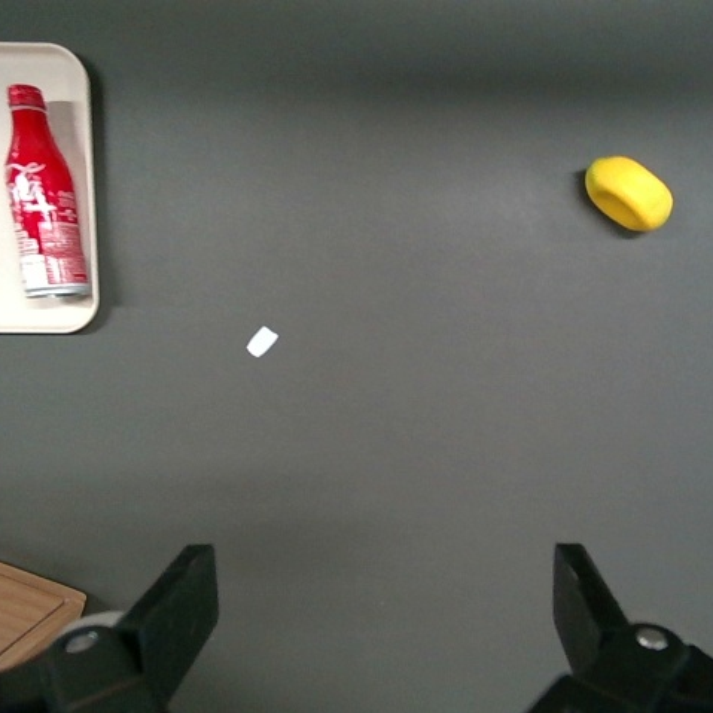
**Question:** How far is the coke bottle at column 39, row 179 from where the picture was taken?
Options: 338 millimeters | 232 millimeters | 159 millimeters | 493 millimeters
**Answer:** 493 millimeters

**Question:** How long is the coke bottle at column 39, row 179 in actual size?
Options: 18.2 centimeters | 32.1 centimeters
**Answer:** 18.2 centimeters

